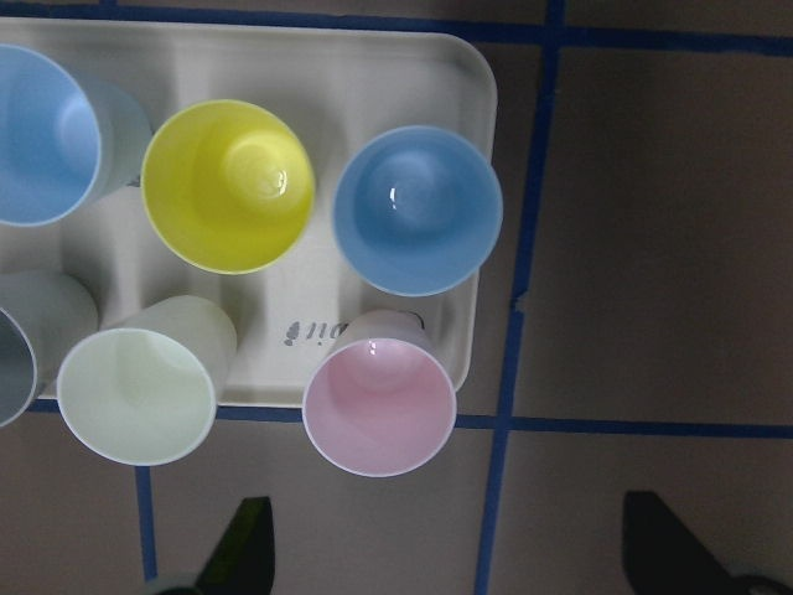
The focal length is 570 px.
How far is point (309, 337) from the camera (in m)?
0.358
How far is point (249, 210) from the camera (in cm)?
33.3
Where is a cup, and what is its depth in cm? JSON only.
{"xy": [141, 383], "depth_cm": 33.6}
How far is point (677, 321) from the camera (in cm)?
36.1
